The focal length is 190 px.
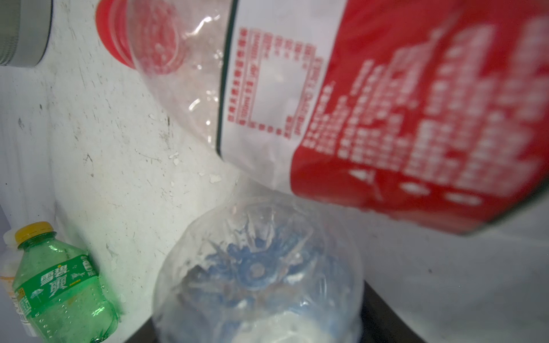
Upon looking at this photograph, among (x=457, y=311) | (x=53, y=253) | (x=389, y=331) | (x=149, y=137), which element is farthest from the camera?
(x=53, y=253)

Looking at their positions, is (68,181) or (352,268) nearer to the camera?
(352,268)

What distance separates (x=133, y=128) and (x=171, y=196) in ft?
0.20

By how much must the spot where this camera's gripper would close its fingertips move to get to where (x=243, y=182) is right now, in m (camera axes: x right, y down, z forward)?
(-0.015, -0.041, 0.020)

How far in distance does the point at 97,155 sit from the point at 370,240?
0.24 m

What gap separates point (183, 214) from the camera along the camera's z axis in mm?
147

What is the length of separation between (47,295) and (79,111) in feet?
0.62

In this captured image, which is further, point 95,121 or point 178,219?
point 95,121

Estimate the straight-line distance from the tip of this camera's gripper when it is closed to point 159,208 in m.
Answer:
0.11

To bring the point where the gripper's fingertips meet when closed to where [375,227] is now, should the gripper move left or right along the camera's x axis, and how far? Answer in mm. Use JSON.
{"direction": "right", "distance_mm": 47}

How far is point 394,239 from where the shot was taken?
8.3 centimetres

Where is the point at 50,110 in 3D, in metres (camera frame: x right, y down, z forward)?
(-0.252, -0.059, 0.219)

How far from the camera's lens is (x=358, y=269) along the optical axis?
9.1 centimetres

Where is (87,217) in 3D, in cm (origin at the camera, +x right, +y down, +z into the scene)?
(-22.3, 5.9, 23.4)

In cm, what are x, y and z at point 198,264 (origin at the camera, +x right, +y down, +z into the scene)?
(-2.7, 3.5, 7.3)

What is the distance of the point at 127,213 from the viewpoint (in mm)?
185

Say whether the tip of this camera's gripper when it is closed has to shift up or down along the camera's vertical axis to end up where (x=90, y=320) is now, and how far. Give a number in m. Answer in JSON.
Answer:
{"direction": "down", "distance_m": 0.119}

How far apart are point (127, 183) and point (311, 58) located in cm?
19.4

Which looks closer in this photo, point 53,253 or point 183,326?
point 183,326

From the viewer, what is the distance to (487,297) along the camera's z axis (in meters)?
0.07

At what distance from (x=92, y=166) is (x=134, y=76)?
0.12m

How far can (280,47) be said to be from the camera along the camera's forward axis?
0.148 ft

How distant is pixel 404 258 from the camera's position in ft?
0.27

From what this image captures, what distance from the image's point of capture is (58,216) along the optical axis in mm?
285

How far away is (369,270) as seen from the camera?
0.09m

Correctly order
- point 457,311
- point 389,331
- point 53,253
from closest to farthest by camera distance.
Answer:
point 389,331 < point 457,311 < point 53,253

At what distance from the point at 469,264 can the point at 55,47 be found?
13.18 inches
